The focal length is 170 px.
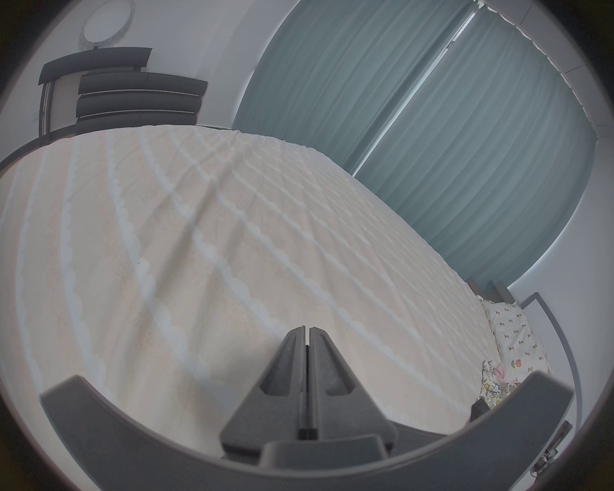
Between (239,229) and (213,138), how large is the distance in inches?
14.63

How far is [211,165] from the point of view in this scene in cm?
28.5

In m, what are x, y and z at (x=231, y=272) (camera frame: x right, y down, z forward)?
(-0.079, 0.029, 0.167)

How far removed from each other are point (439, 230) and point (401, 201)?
403 millimetres

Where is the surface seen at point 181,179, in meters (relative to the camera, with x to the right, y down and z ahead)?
(-0.201, -0.106, 0.218)

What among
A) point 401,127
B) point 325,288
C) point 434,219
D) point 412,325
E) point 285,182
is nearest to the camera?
point 325,288

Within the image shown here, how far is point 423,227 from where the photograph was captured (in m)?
1.175

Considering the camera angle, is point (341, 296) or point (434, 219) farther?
point (434, 219)

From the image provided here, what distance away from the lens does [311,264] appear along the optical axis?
9.45 inches

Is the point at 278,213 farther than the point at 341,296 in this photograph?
Yes

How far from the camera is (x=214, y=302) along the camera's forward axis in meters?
0.136

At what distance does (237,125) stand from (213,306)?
218.0cm

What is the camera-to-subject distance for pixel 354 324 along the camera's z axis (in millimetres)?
201

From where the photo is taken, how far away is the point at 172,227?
15.9 centimetres

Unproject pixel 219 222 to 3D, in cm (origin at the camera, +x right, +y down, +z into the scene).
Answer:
(-11.4, -3.0, 20.3)

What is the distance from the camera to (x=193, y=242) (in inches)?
6.46

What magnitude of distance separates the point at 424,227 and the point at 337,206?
1.130 metres

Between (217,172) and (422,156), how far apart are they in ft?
4.454

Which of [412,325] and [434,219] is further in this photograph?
[434,219]

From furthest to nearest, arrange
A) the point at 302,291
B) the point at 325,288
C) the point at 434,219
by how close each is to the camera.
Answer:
the point at 434,219, the point at 325,288, the point at 302,291

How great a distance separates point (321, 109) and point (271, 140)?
3.086ft

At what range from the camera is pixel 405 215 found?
3.977 feet

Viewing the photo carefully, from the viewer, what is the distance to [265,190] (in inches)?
12.70
